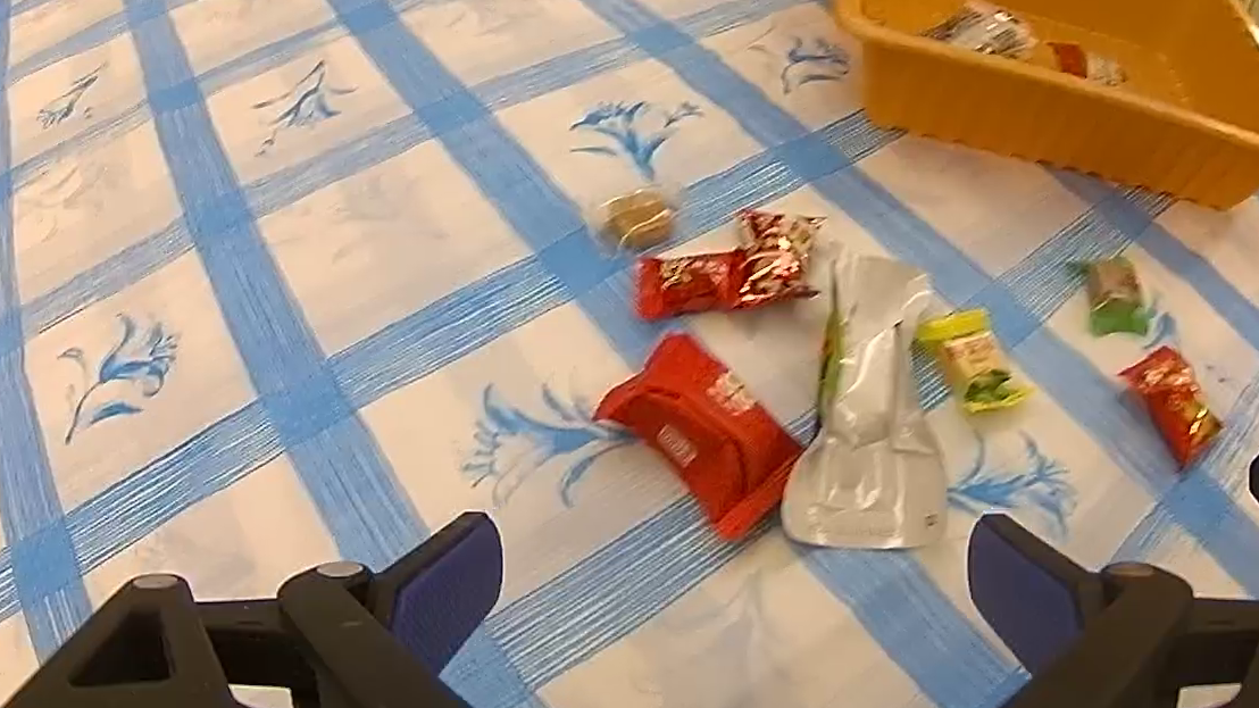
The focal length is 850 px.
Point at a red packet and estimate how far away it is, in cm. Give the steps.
Location: (702, 429)
Opposite edges: (638, 371), (779, 504)
Span in the image = √((779 − 638)² + (504 − 371)²) = 194 px
Real span ≈ 6.2 cm
Depth = focal length × real span ÷ span in the image = 850 × 6.2 ÷ 194 = 27.2 cm
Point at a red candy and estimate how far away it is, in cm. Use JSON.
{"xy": [1169, 405], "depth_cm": 29.9}
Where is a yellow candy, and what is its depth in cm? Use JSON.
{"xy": [973, 358], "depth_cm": 30.4}
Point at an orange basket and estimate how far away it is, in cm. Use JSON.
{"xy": [1077, 133], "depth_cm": 37.8}
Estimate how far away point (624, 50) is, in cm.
41.9
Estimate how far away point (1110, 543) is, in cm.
27.4
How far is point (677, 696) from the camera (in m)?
0.226
